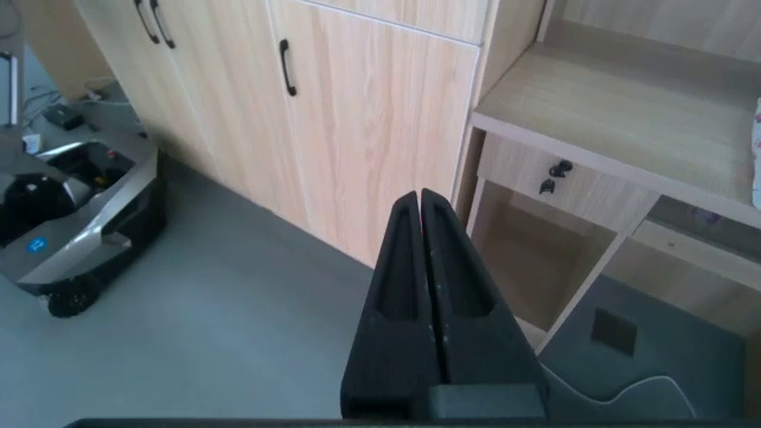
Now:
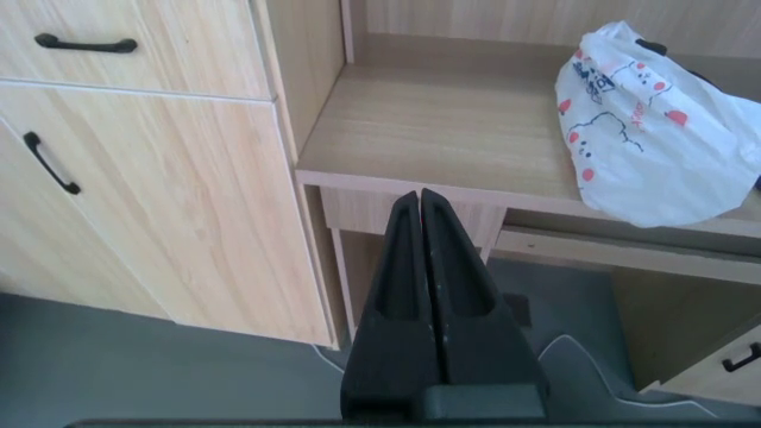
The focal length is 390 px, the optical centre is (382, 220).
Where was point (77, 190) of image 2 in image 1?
[294, 93]
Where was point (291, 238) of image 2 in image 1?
[443, 176]
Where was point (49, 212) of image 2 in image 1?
[265, 108]
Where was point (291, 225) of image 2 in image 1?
[448, 164]
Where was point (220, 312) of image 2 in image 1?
[352, 232]
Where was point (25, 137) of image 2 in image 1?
[280, 42]
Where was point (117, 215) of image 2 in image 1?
[312, 122]
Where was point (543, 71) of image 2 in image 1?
[742, 87]
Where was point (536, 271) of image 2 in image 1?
[655, 306]
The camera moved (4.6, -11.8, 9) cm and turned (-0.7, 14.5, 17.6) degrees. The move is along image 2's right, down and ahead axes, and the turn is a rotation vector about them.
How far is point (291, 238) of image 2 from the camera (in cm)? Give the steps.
In image 1: (443, 176)
Lens distortion: small
Without the rotation = (443, 176) rotated by (0.7, -14.5, -17.6) degrees = (328, 170)
Shift in y = 170 - 238 = -68 px
Pixels from centre = 170 - 220 = -50 px
Depth = (focal length * move down - pixels from centre * move ahead) / shift = (390 * (-11.8) - (-50) * 9) / (-68) = (-4602 - (-450)) / (-68) = -4152 / (-68) = 61.1 cm
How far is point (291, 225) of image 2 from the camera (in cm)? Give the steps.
In image 1: (448, 164)
Lens distortion: small
Without the rotation = (448, 164) rotated by (0.7, -14.5, -17.6) degrees = (329, 157)
Shift in y = 157 - 225 = -68 px
Pixels from centre = 157 - 220 = -63 px
Depth = (focal length * move down - pixels from centre * move ahead) / shift = (390 * (-11.8) - (-63) * 9) / (-68) = (-4602 - (-567)) / (-68) = -4035 / (-68) = 59.3 cm
